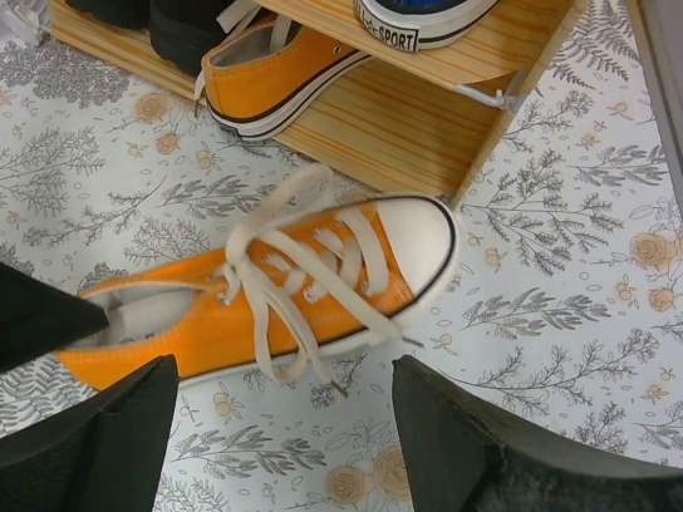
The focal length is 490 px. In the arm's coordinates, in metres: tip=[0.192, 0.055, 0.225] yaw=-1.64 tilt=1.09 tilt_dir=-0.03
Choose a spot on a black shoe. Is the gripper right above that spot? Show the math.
Black shoe: at (134, 19)
Spot straight below the gripper: (307, 397)
Error right in the image ≈ -0.138 m
Error up in the image ≈ 0.303 m
Image right, in the arm's axes = (cos(yaw), sin(yaw)) = (cos(-1.64), sin(-1.64)) = (-0.069, -0.998)
Image up, in the arm's axes = (-sin(yaw), cos(yaw)) = (0.998, -0.069)
Move = error right × image right + error up × image up = -0.138 × (-0.069, -0.998) + 0.303 × (0.998, -0.069) = (0.312, 0.117) m
Goal = tip + move = (0.192, 0.055) + (0.312, 0.117) = (0.504, 0.172) m
Length of the move = √(0.312² + 0.117²) = 0.333 m
Lined up (within 0.02 m)? 0.333 ≥ 0.02, so no
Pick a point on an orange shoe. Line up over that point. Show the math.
Orange shoe: at (265, 74)
Spot straight below the gripper: (307, 397)
Error right in the image ≈ -0.025 m
Error up in the image ≈ 0.218 m
Image right, in the arm's axes = (cos(yaw), sin(yaw)) = (cos(-1.64), sin(-1.64)) = (-0.069, -0.998)
Image up, in the arm's axes = (-sin(yaw), cos(yaw)) = (0.998, -0.069)
Move = error right × image right + error up × image up = -0.025 × (-0.069, -0.998) + 0.218 × (0.998, -0.069) = (0.219, 0.010) m
Goal = tip + move = (0.192, 0.055) + (0.219, 0.010) = (0.411, 0.065) m
Length of the move = √(0.219² + 0.010²) = 0.219 m
Lined up before the move (within 0.02 m)? 0.219 ≥ 0.02, so no
